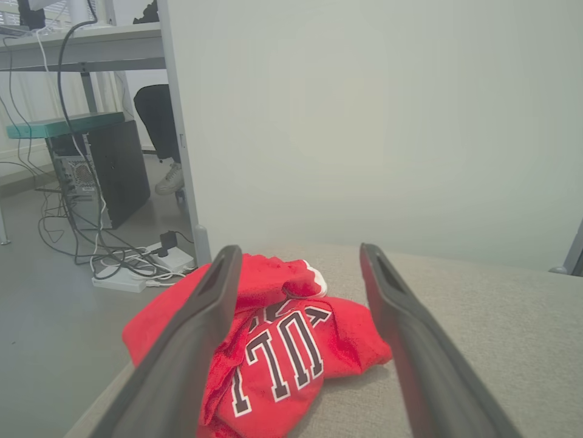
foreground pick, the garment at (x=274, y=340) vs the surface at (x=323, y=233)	The garment at (x=274, y=340)
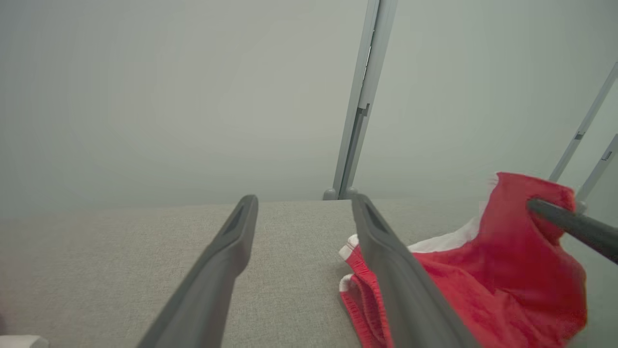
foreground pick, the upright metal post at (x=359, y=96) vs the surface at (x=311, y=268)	The surface at (x=311, y=268)
